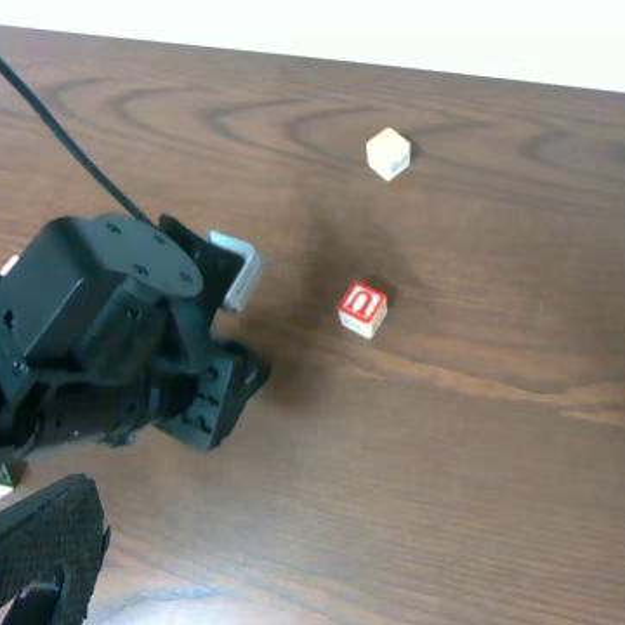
For my lab report, what is the width of the block seen at (363,306) in cm? No need to be exact.
4cm
Please report the distance between the lens and the block seen at (363,306). Give it in cm. No need to be exact.
46cm
